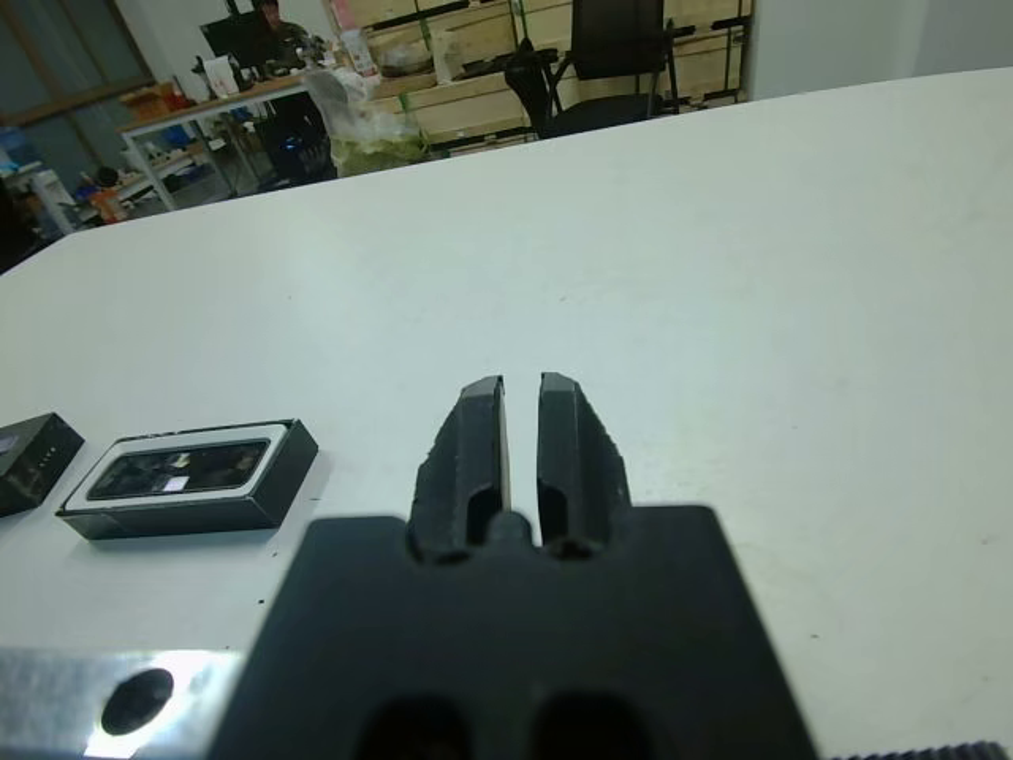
measured depth of the box ... 20.1 cm
